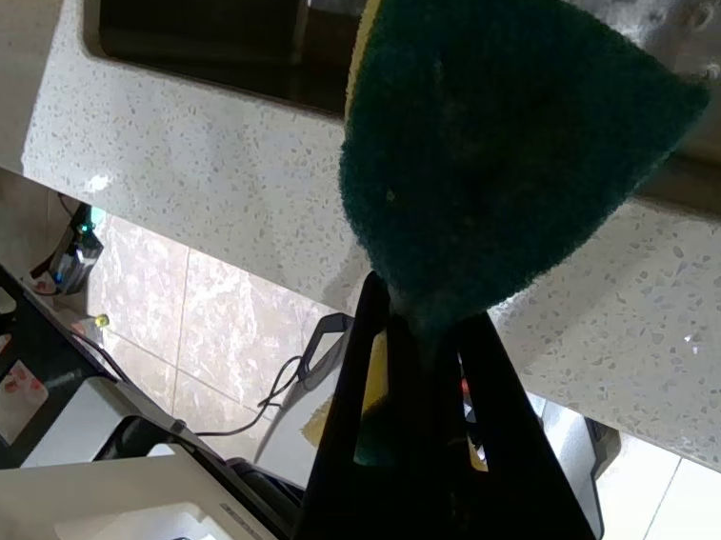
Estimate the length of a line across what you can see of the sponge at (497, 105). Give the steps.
True size ≈ 4.9 cm
Opposite edges: (385, 279), (564, 2)
Size in the image = √((564 − 385)² + (279 − 2)²) = 330 px
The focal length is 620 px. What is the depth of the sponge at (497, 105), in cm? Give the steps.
Distance from the camera = focal length × true size / size in the image = 620 × 4.9 / 330 = 9.2 cm
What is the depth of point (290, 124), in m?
0.336
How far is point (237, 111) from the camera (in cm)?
35.4
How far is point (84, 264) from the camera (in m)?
1.804
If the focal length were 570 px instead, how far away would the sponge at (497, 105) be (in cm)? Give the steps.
Distance from the camera = focal length × true size / size in the image = 570 × 4.9 / 330 = 8.5 cm
